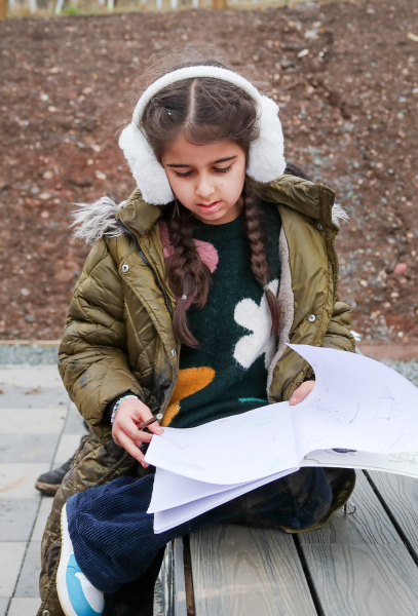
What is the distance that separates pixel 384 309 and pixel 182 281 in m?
3.18

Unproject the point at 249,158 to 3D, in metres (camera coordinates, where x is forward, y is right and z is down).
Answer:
(1.77, 0.11, -0.39)

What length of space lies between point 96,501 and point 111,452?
0.21 m

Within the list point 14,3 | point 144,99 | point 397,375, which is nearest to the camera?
point 397,375

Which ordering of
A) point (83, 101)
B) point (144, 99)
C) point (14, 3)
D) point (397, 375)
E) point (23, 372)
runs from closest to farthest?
point (397, 375), point (144, 99), point (23, 372), point (83, 101), point (14, 3)

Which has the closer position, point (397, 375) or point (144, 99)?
point (397, 375)

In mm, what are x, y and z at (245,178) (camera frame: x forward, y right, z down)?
(1830, 101, -354)

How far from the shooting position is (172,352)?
5.46ft

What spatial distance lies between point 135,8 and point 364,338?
191 inches

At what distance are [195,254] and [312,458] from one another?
67 cm

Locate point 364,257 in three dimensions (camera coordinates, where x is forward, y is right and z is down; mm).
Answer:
(4926, 1137, -373)

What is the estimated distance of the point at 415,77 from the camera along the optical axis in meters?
6.09

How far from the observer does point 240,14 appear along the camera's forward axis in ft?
22.9

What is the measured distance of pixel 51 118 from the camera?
232 inches

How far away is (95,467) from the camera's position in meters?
1.70

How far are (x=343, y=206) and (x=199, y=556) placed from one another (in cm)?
426

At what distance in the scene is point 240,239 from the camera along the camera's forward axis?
1.84 m

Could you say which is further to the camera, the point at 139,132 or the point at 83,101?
the point at 83,101

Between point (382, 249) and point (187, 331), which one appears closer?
point (187, 331)

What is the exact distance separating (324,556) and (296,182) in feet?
3.11

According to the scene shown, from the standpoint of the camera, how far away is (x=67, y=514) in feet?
4.94

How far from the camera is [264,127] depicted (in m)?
1.73

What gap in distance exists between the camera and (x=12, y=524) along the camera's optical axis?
250 centimetres
